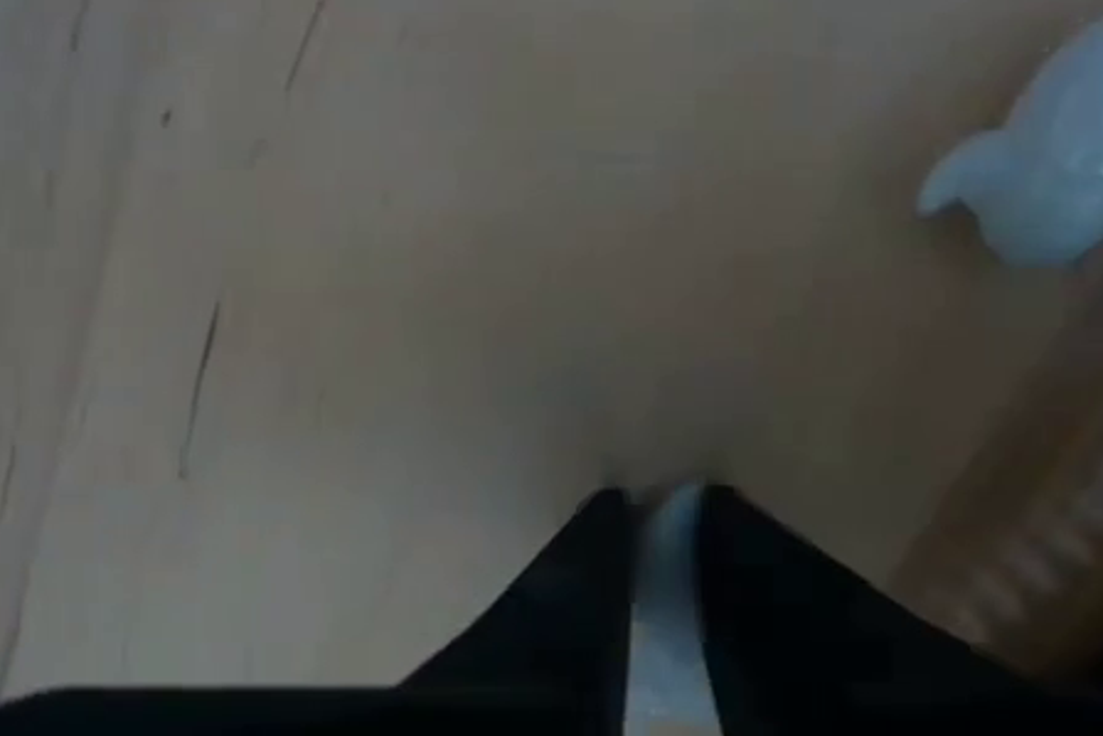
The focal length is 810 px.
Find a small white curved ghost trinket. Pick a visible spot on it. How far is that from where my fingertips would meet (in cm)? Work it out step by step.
Where the fingertips would meet: pixel (657, 515), depth ≈ 10.9 cm
Small white curved ghost trinket: pixel (1054, 190), depth ≈ 7.8 cm
Forward = object depth - fingertip depth = 7.8 - 10.9 = -3.1 cm
Right of the fingertips ≈ 3.6 cm
Down from the fingertips ≈ -3.7 cm
Straight-line distance = √(forward² + right² + down²) = √((-3.1)² + 3.6² + (-3.7)²) = 6.0 cm
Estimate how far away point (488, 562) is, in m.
0.104
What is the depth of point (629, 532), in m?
0.094
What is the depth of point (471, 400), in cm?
9.5
